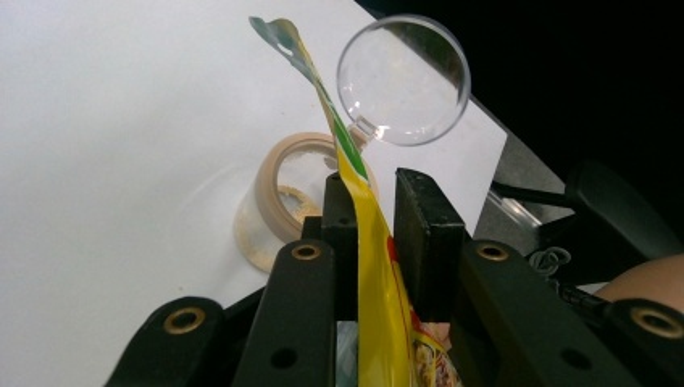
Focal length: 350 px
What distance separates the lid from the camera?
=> 209 mm.
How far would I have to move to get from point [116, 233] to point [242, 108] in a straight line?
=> 149 mm.
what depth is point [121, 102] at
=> 281 mm.
